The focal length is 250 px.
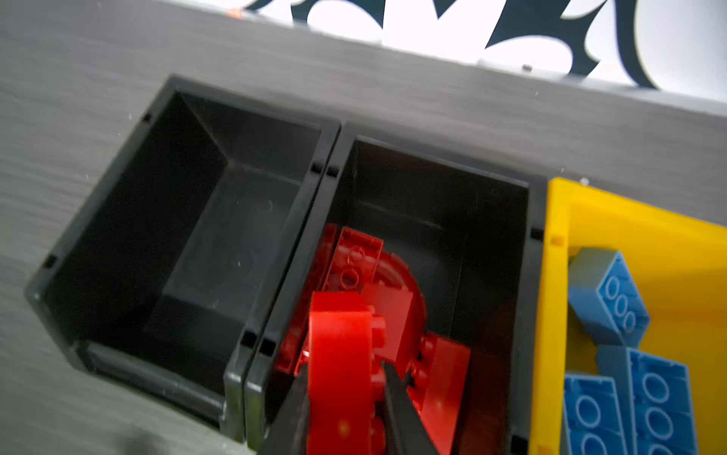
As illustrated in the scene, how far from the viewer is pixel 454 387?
0.470 feet

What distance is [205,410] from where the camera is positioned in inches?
5.65

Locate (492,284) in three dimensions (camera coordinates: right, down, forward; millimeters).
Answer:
(84, 30, 148)

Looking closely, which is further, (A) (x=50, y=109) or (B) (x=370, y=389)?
(A) (x=50, y=109)

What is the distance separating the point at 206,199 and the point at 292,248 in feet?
0.45

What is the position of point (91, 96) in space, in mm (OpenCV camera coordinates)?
(-275, -134, 272)

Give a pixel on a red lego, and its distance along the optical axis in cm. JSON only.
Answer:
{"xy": [340, 355], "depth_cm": 7.6}

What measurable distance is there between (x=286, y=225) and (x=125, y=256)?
0.377 ft

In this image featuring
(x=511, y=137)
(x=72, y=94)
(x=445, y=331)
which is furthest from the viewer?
(x=72, y=94)

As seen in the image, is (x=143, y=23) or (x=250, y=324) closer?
(x=250, y=324)

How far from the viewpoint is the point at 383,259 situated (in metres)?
0.18

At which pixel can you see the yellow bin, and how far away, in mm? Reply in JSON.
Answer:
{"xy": [629, 228], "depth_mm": 138}

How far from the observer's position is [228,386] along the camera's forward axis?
0.12m

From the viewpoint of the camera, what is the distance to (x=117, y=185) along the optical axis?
0.482 feet

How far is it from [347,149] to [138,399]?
0.713 feet

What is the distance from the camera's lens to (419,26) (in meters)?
0.30

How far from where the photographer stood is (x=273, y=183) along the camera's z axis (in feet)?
0.75

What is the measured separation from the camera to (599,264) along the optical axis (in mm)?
153

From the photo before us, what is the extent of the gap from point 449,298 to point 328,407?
5.59 inches
